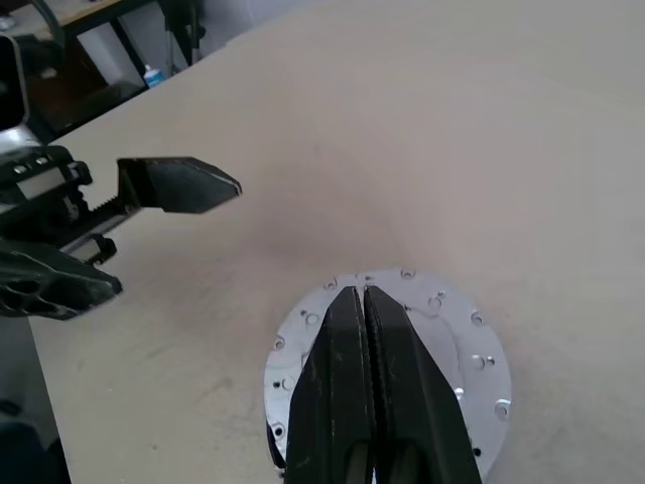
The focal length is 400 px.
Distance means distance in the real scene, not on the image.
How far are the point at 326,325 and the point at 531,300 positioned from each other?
141 millimetres

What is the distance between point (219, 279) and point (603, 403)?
20.3 cm

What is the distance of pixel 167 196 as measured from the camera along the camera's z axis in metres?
0.19

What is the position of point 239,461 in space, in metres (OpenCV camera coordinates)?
(-0.033, 0.093, 0.165)

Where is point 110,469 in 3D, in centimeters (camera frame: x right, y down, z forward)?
(-9.6, 10.6, 17.9)

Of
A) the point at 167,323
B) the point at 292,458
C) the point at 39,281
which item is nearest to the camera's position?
the point at 292,458

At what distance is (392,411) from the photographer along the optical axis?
0.206 ft

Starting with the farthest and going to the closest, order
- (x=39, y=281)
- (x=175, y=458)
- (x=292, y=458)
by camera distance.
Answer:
(x=175, y=458), (x=39, y=281), (x=292, y=458)

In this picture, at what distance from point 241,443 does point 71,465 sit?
0.09m

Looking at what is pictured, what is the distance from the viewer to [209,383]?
196 mm

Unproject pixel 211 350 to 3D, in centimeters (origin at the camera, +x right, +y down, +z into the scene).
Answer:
(-5.8, 6.0, 21.2)

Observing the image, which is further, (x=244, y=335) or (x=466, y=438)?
(x=244, y=335)

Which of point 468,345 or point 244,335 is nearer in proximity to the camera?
point 468,345

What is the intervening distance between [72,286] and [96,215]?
0.09 meters

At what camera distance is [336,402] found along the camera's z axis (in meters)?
0.06

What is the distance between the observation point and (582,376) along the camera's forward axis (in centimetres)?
15.5

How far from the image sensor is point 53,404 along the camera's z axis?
21.5cm

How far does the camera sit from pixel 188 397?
0.636 feet

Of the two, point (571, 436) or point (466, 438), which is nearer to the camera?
point (466, 438)

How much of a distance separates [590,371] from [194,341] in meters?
0.19

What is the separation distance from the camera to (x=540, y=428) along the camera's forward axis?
0.15m

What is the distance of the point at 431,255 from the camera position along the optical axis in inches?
8.61

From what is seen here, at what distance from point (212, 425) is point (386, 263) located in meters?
0.12
